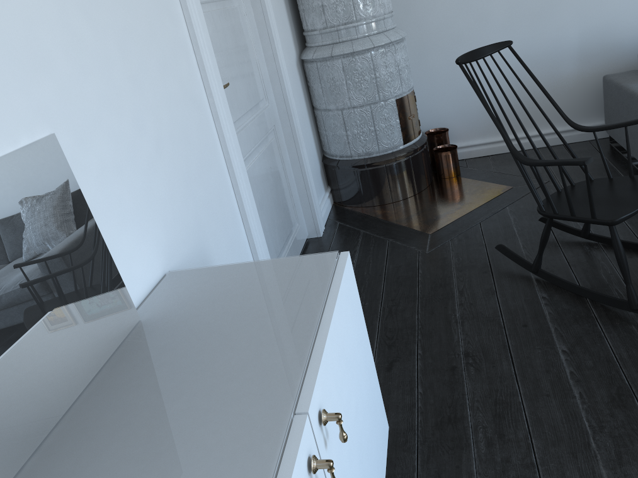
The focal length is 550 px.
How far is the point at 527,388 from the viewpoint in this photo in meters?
1.96

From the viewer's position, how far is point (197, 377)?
9825 mm

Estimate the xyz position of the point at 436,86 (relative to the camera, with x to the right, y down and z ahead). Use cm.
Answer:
(86, -111, 396)

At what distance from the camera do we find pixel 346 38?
3.30 m

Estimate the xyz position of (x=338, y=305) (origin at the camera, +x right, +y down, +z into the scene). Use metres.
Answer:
(0.05, 0.15, 1.33)

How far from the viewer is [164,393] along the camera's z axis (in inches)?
379

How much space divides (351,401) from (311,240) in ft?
7.03

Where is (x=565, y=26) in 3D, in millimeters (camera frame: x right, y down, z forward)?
(1677, -1442, 3629)

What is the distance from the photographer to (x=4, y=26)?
1.13 metres

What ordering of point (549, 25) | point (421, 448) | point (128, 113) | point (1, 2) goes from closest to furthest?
point (1, 2)
point (128, 113)
point (421, 448)
point (549, 25)

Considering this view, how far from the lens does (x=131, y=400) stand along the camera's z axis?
31.0ft

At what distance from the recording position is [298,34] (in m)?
3.63

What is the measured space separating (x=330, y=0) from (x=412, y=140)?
1.05 m

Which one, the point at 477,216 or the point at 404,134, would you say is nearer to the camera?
the point at 477,216

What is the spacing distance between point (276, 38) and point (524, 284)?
181 cm

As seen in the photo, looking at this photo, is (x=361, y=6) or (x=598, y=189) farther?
(x=361, y=6)

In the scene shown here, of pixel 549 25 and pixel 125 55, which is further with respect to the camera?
pixel 549 25

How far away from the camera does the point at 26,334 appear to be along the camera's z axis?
1.09 m

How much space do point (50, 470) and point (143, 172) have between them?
8566 mm

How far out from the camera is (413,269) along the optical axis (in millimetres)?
2843

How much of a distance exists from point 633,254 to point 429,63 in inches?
79.0

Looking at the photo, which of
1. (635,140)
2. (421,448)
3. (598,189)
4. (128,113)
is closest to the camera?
(128,113)

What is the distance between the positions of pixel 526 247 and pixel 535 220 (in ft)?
1.03
